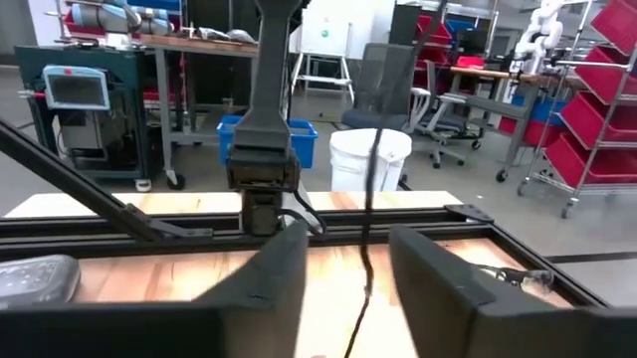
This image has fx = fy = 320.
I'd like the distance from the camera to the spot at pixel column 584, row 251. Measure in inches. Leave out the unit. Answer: 79.0
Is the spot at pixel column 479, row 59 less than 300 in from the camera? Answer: yes
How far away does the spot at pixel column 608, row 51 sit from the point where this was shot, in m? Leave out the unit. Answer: 2.263
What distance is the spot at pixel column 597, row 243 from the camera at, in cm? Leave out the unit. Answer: 211.7
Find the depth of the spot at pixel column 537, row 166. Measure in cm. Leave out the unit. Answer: 312.3
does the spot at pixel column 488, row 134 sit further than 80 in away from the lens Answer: yes
